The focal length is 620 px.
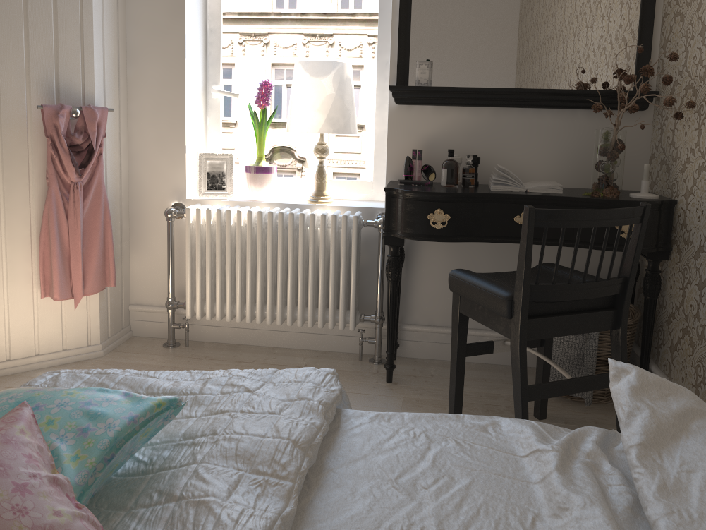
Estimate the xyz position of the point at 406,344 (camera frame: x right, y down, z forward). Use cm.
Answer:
(25, 37, 294)

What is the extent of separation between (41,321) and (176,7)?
1.51 meters

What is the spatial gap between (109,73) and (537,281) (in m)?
2.05

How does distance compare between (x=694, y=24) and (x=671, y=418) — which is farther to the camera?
(x=694, y=24)

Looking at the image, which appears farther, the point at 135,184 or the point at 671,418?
the point at 135,184

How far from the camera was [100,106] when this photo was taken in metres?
2.66

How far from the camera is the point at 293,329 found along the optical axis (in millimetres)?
3008

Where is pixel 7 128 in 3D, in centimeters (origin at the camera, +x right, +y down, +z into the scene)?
(-138, -54, 244)

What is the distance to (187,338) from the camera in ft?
9.82

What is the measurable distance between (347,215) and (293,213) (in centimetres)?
24

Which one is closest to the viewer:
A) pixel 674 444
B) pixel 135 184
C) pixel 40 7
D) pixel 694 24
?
pixel 674 444

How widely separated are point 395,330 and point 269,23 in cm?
160

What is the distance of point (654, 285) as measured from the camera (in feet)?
7.94

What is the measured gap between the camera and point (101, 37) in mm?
2610

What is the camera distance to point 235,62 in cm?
303

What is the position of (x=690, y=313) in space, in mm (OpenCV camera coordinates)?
(1179, 168, 2207)

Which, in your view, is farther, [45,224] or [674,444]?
[45,224]

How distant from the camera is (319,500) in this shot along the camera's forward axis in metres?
1.02

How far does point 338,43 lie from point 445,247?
3.66 feet

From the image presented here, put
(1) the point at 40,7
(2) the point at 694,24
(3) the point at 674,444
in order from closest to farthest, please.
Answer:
(3) the point at 674,444 < (2) the point at 694,24 < (1) the point at 40,7

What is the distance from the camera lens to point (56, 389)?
39.9 inches

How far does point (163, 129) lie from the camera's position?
9.49ft

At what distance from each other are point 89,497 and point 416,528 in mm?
474
